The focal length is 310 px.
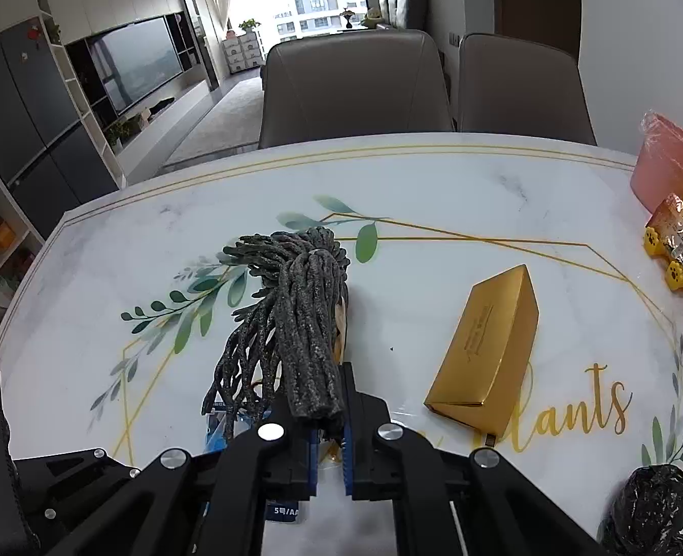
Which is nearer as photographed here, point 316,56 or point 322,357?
point 322,357

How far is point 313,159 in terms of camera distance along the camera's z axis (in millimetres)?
381

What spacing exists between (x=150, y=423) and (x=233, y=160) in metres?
0.366

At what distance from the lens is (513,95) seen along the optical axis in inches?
22.16

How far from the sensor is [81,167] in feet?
5.083

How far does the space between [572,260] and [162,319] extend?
380mm

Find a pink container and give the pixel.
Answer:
(668, 165)

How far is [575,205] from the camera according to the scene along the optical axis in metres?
0.277

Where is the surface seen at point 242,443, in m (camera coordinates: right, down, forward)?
(-0.024, 0.040, 0.066)

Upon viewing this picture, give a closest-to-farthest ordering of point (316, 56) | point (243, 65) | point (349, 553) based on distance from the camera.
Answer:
point (349, 553), point (316, 56), point (243, 65)

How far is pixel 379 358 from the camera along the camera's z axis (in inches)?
7.96

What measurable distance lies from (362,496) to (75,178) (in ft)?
8.047

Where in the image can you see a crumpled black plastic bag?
(647,525)

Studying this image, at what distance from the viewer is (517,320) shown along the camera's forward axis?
0.154 m

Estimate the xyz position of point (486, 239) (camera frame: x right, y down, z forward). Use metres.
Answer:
(0.130, -0.035, 0.258)

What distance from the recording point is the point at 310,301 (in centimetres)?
10.4

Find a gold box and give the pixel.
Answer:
(485,342)

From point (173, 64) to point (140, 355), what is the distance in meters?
4.384

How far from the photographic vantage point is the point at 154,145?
2.639 metres

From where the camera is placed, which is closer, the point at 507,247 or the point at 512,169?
the point at 507,247
